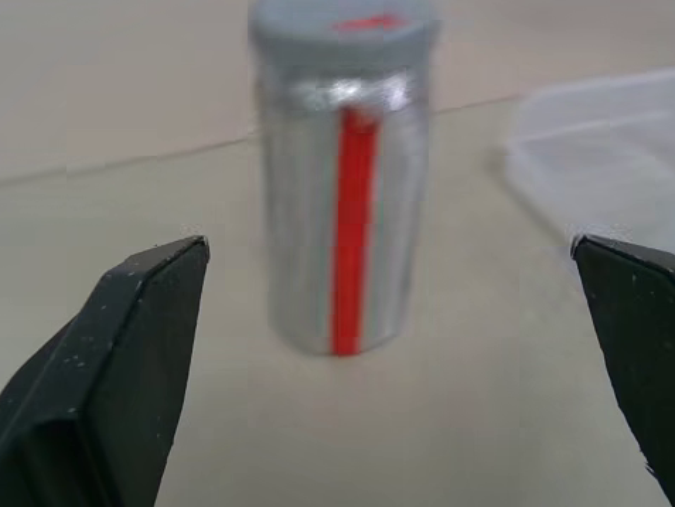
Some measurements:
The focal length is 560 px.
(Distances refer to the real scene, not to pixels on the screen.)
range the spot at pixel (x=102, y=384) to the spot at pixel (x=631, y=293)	7.5 centimeters
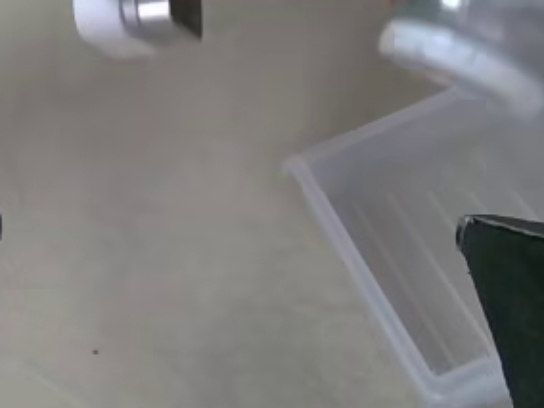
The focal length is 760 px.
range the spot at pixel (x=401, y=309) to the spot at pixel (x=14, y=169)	17.1 centimeters
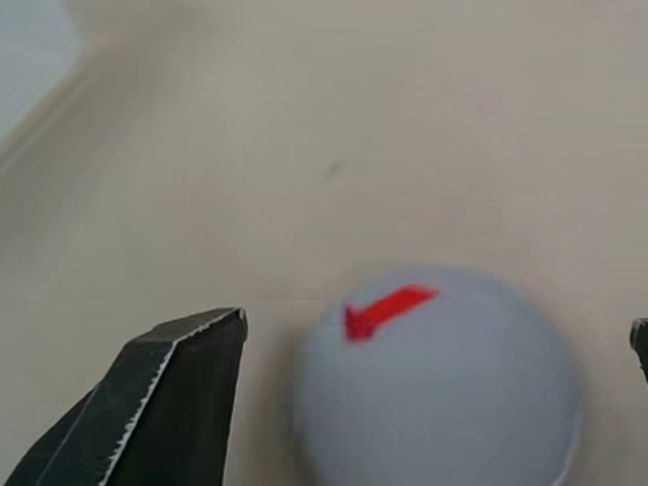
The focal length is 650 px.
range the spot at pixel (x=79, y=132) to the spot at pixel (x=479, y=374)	11.8 centimeters
